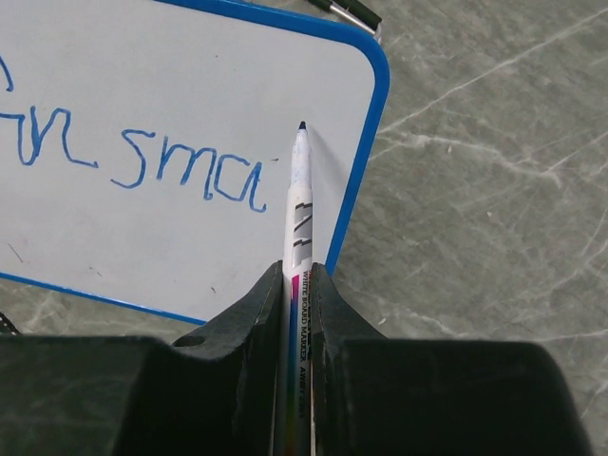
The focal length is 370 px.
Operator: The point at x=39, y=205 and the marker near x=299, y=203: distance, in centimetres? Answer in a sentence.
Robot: The distance is about 17.1 cm.
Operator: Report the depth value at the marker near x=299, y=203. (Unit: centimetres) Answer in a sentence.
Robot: I'd estimate 13.6 cm.
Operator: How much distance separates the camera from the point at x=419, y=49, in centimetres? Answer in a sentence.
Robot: It's 38.1 cm away.
